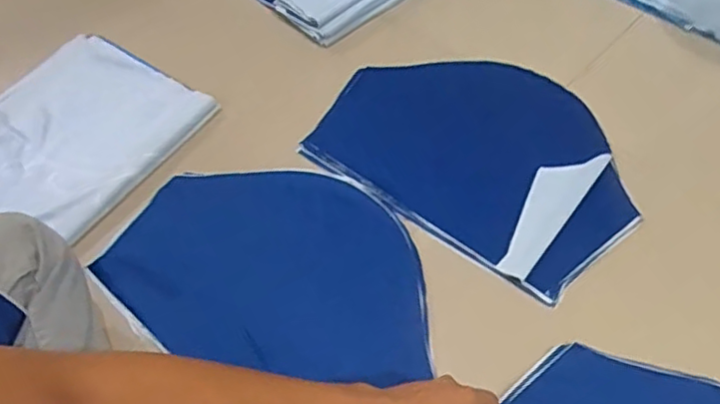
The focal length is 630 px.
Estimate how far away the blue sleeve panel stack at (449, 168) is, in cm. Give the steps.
Opposite edges: (354, 74), (622, 236)
Real size ≈ 40.4 cm
Size in pixels = √((622 − 354)² + (236 − 74)²) = 313 px
Distance = focal length × real size / size in pixels = 630 × 40.4 / 313 = 81.3 cm
